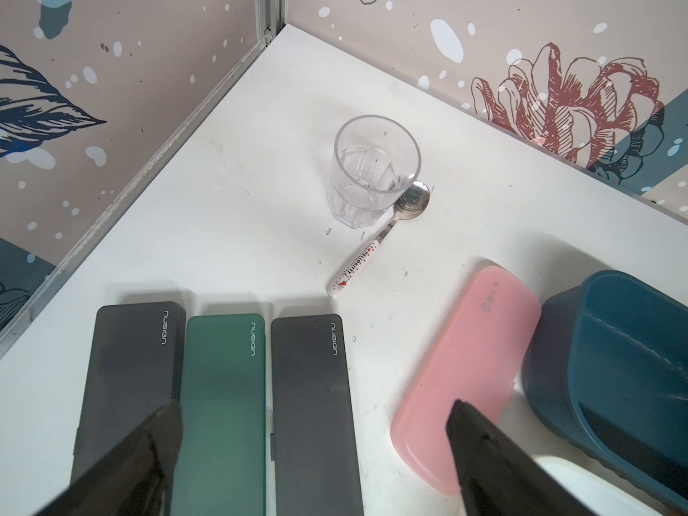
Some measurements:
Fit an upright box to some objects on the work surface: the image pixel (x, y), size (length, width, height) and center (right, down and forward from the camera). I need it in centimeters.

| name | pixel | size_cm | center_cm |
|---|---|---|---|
| metal spoon | [413, 201] | [16.3, 2.8, 2.6] | [3.7, -2.3, 33.2] |

